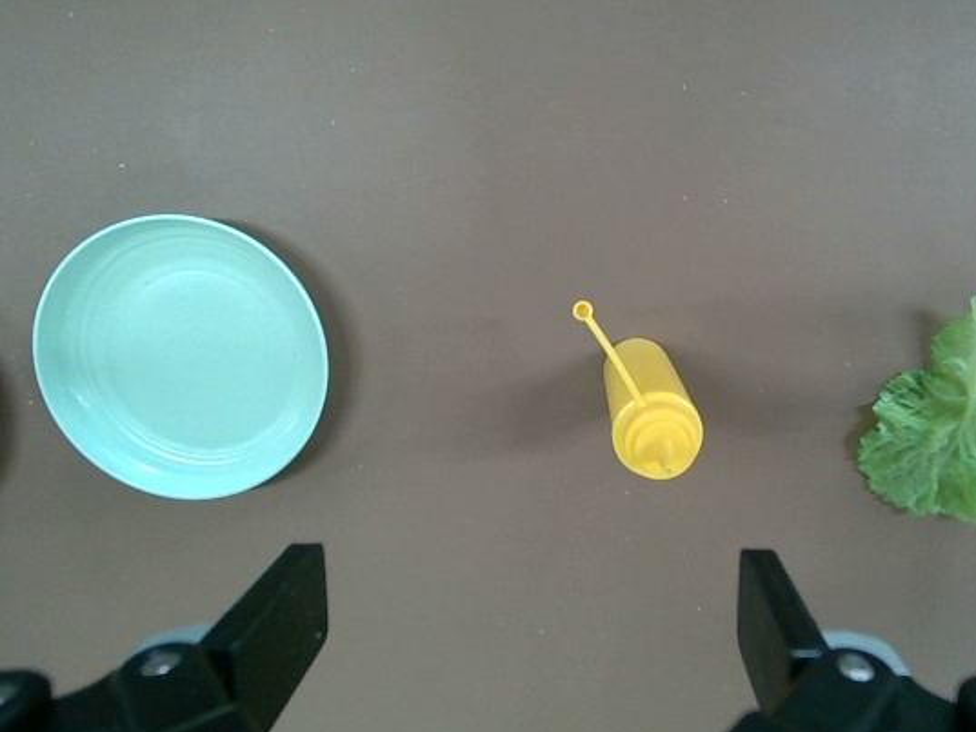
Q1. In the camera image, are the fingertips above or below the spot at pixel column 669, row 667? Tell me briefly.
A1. The fingertips appear above the spot at pixel column 669, row 667 in the camera image.

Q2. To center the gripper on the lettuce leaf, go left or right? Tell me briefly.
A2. Right.

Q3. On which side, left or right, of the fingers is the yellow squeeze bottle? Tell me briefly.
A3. Right!

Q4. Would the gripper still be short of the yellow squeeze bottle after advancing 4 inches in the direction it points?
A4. Yes.

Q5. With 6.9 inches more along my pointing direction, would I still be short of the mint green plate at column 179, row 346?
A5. Yes.

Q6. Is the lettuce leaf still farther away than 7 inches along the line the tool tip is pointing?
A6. Yes.

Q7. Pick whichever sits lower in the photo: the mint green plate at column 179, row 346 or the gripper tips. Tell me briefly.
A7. In the photo, the gripper tips appear lower than the mint green plate at column 179, row 346.

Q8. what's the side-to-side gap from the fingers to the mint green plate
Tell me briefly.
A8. 10.8 inches to the left.

